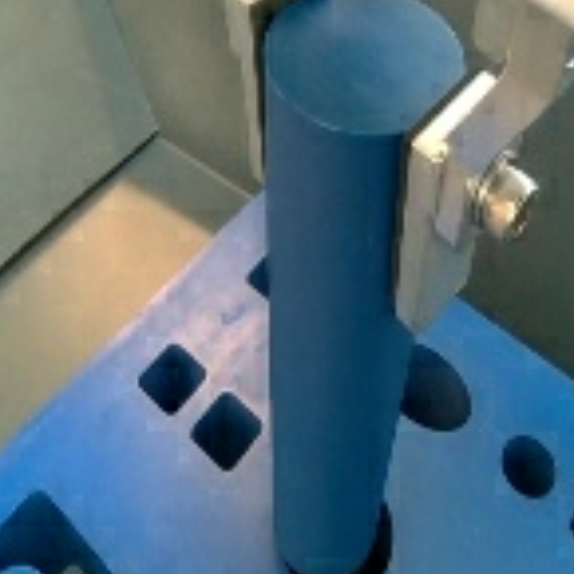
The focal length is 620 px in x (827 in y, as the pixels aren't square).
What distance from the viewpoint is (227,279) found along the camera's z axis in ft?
1.000

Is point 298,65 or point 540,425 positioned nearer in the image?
point 298,65

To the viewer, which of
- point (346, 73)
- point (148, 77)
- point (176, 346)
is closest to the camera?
point (346, 73)

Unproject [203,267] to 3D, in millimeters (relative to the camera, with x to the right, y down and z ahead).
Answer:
(-40, -7, 308)

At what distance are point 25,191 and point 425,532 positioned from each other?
0.293 metres

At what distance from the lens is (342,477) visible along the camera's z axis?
0.571 feet

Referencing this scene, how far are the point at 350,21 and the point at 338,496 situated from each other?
0.332 feet

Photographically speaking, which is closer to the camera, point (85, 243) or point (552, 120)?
point (552, 120)

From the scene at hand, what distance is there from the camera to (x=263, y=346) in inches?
11.08

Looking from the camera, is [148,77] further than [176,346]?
Yes

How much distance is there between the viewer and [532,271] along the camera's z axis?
12.54 inches

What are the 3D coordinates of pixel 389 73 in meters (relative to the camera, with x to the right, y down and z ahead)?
(0.020, -0.031, 0.119)

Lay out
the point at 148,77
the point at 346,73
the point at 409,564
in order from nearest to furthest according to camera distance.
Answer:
the point at 346,73, the point at 409,564, the point at 148,77

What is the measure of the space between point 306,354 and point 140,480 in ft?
0.409

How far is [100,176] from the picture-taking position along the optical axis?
0.424 m

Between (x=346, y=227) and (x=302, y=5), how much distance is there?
37mm

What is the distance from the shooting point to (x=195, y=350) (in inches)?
11.07

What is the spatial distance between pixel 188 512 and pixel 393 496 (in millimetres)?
81

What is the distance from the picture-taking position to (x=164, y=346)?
282mm

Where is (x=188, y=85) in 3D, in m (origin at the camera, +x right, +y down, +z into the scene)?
(-0.065, -0.101, 0.423)

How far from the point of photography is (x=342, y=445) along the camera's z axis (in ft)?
0.541

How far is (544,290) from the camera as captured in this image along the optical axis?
31.7cm

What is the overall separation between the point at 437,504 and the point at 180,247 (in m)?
0.214
